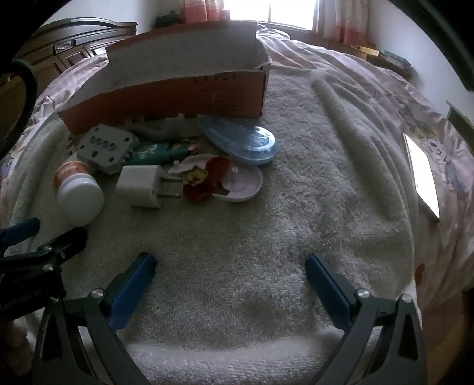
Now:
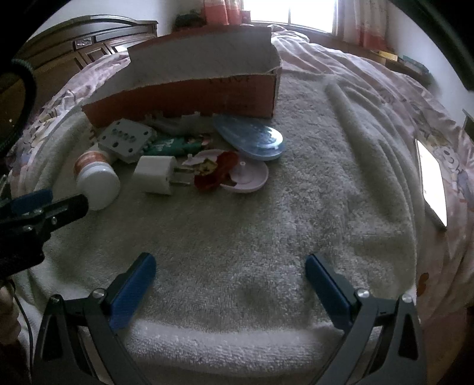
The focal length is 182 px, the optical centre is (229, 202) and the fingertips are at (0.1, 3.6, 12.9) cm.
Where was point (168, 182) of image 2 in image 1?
[155, 195]
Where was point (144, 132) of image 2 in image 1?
[124, 138]
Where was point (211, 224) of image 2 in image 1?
[206, 238]
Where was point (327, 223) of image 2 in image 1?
[326, 228]
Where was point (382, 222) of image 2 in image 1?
[379, 221]
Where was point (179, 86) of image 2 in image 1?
[161, 87]
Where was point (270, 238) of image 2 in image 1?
[270, 249]
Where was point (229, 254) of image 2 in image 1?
[228, 269]
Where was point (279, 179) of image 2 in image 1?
[274, 183]
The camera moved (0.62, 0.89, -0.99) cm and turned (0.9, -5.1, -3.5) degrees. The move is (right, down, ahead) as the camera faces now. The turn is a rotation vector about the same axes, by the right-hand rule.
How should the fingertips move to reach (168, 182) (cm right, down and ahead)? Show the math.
In image 1: (155, 195)
Lens distortion: small
Corrected for the turn = (155, 195) rotated by (-0.9, 5.1, 3.5) degrees = (174, 194)
Shift in y = 194 - 182 = 12 px
Pixels from centre = 194 - 202 = -8 px
Depth = (focal length * move down - pixels from centre * move ahead) / shift = (182 * 0.89 - (-8) * (-0.99)) / 12 = (161.98 - 7.92) / 12 = 154.06 / 12 = 12.8 cm
Right of the camera ~ -4.5 cm
Down from the camera ~ -1.5 cm
Offset = (right, down, depth) - fingertips = (-4.5, -1.5, 12.8) - (0.1, 3.6, 12.9) = (-4.6, -5.1, -0.1) cm
Between the fingers? no
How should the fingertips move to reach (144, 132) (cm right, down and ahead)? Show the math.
In image 1: (124, 138)
Lens distortion: too large to triangulate
Depth ~ 15.5 cm
Right of the camera ~ -8.4 cm
Down from the camera ~ -6.9 cm
Offset = (right, down, depth) - fingertips = (-8.4, -6.9, 15.5) - (0.1, 3.6, 12.9) = (-8.5, -10.5, 2.6) cm
Between the fingers? no
